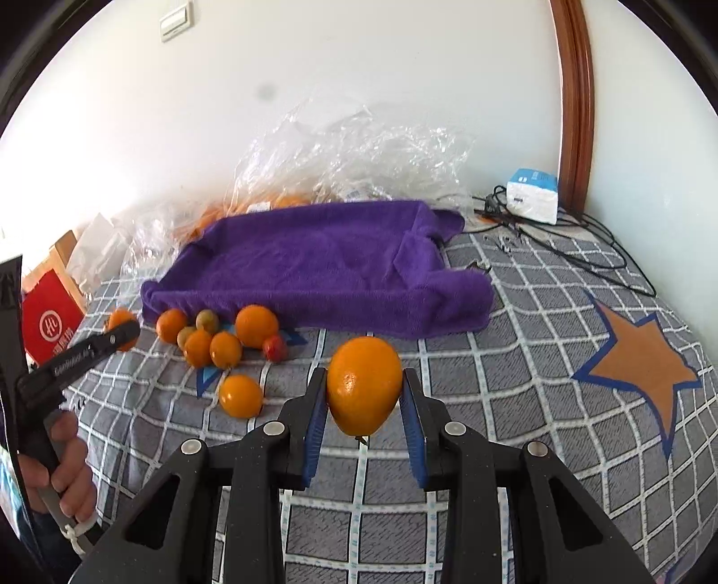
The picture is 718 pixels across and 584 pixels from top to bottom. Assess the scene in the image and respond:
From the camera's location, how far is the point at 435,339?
222 millimetres

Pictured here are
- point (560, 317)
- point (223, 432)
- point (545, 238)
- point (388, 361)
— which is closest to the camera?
point (388, 361)

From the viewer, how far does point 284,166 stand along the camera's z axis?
44.6 centimetres

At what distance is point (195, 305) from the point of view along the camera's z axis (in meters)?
0.257

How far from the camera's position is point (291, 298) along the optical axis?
233 mm

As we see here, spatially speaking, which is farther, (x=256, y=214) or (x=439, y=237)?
(x=256, y=214)

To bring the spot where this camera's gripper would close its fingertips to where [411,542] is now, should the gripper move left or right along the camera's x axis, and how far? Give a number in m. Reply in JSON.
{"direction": "right", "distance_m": 0.025}

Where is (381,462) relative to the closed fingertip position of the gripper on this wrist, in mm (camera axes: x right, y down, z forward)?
(9, 60, 23)

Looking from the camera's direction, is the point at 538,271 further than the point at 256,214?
No

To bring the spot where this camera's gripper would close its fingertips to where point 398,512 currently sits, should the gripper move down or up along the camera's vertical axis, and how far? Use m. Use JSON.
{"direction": "down", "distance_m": 0.081}

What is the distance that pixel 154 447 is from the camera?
0.158 metres

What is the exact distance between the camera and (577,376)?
0.165 meters

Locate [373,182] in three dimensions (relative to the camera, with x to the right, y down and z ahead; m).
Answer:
(0.014, -0.194, 0.402)

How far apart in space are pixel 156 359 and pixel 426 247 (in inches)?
12.28

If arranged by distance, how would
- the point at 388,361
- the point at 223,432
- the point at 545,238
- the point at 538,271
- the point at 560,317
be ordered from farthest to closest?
the point at 545,238 > the point at 538,271 > the point at 560,317 > the point at 223,432 > the point at 388,361

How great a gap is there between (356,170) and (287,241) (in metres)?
0.176

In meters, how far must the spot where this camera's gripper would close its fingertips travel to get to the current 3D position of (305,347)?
0.116

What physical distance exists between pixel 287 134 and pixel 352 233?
0.730 ft

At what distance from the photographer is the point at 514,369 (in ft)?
0.609

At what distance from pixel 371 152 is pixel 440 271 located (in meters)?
0.301

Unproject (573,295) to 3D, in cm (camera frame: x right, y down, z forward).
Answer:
(22.1, -1.2, 23.2)

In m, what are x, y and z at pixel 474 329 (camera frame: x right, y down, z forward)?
(0.094, 0.020, 0.222)

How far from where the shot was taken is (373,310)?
0.224 metres

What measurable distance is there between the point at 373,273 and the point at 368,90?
0.370m

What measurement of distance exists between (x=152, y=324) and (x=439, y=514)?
363 millimetres

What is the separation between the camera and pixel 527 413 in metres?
0.153

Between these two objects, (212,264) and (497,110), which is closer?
(212,264)
